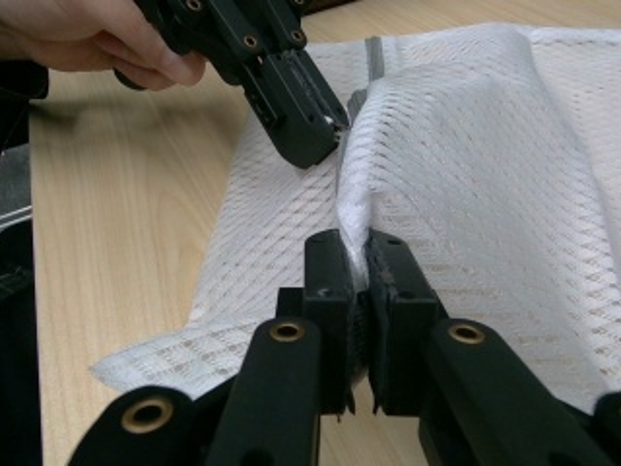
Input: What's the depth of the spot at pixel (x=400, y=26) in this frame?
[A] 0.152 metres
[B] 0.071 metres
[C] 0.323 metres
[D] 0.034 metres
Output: C
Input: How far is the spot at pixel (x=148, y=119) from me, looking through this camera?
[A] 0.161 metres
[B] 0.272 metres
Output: B
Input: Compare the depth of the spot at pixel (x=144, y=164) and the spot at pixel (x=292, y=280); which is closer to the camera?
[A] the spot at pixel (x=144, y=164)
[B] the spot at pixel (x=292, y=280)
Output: B
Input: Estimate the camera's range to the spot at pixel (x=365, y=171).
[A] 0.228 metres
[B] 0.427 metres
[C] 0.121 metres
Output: C
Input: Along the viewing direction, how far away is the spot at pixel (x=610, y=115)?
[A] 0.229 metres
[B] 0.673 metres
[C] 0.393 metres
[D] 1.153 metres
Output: A
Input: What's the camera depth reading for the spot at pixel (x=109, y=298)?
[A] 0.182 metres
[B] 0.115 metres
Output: A
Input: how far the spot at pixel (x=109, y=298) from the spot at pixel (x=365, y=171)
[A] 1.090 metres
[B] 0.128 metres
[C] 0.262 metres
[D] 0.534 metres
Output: B
